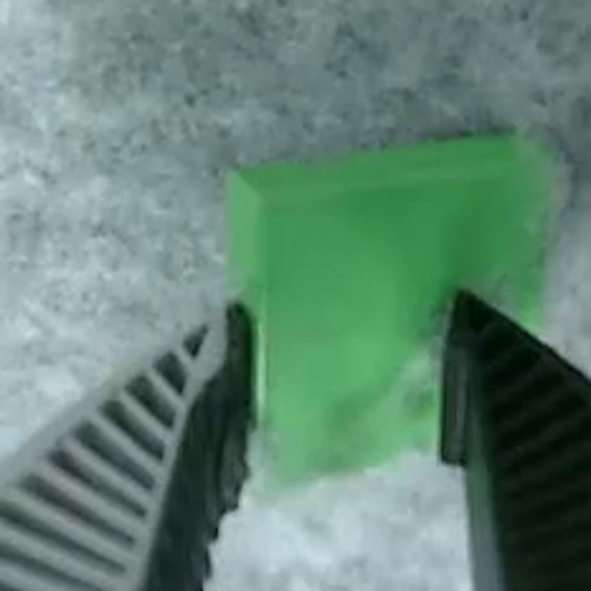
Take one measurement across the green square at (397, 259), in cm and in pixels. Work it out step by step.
Real size ~ 3.7 cm
Edges: (381, 147), (425, 451)
Apparent size = sqrt((425 - 381)**2 + (451 - 147)**2) = 307 px
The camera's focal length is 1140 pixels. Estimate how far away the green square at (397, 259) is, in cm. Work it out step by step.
Distance from the camera = focal length * real size / apparent size = 1140 * 3.7 / 307 = 13.7 cm
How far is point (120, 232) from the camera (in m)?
0.137
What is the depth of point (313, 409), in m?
0.131
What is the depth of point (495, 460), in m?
0.102
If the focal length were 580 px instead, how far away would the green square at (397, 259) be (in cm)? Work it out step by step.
Distance from the camera = focal length * real size / apparent size = 580 * 3.7 / 307 = 7.0 cm
